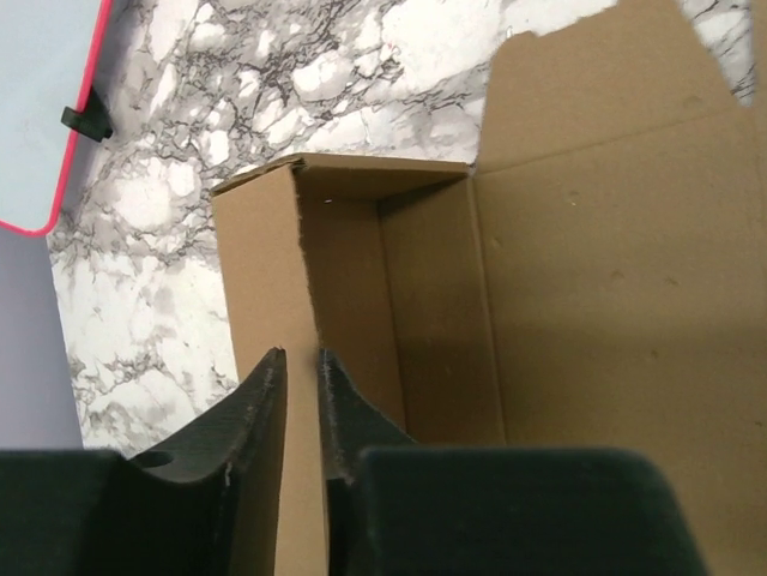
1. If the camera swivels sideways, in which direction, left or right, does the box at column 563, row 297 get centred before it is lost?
right
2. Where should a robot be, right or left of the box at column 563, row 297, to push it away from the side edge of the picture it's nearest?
right
